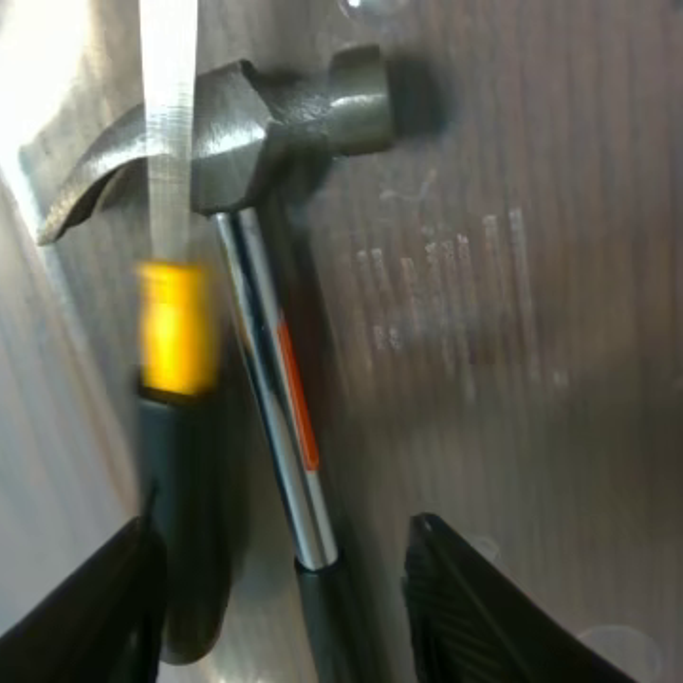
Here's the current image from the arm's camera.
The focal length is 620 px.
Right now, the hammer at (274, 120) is 0.069 m from the gripper tips.
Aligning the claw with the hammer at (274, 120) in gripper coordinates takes 0.001 m left and 0.062 m up.
